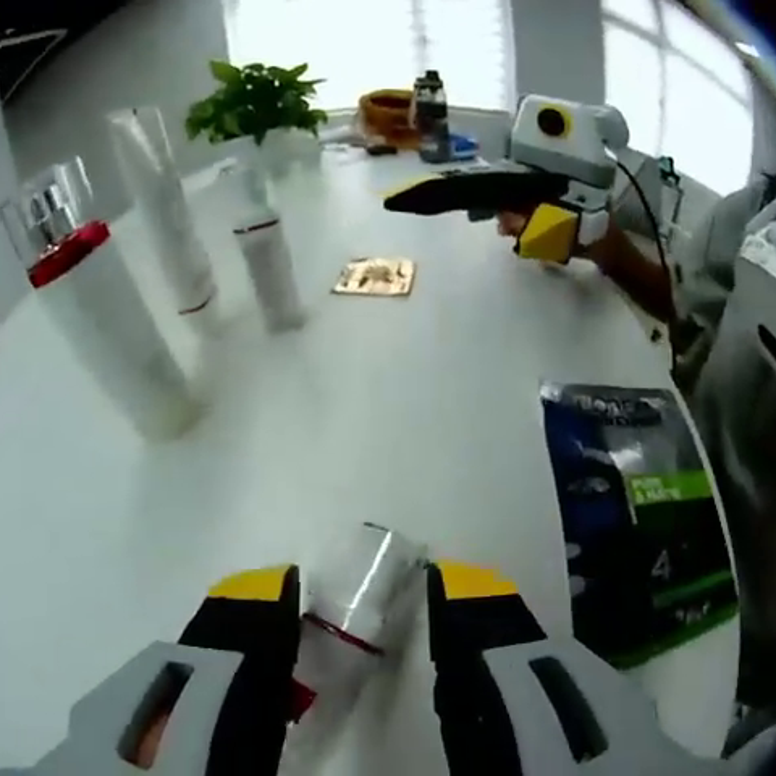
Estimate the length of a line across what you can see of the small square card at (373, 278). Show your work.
True size ≈ 6.4 cm
Endpoints: (338, 278), (413, 278)
Apparent size = 413 - 338 = 75 px
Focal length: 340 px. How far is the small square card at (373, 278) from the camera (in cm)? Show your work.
Depth = focal length · true size / apparent size = 340 · 6.4 / 75 = 29.0 cm
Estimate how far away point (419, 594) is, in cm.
12.4
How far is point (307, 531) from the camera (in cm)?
14.8
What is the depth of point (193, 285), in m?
0.208
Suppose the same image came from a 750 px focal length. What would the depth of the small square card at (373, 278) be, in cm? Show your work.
Depth = focal length · true size / apparent size = 750 · 6.4 / 75 = 64.0 cm
